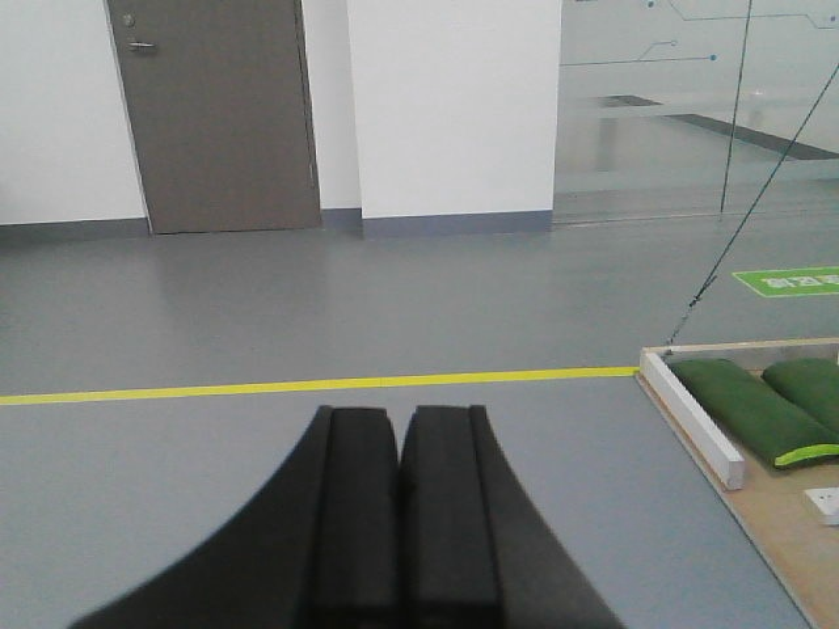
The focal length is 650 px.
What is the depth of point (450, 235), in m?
3.291
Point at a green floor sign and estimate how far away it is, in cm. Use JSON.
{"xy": [789, 281], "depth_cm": 253.8}
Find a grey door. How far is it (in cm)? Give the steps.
Location: (216, 110)
Edges: (129, 121), (311, 105)
Size in pixels = sqrt((311 - 129)^2 + (121 - 105)^2) = 183 px
Actual size ≈ 91.7 cm
Distance from the camera = focal length * actual size / size in pixels = 650 * 91.7 / 183 = 325.7 cm
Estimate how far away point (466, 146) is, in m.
3.139
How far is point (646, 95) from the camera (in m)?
3.176
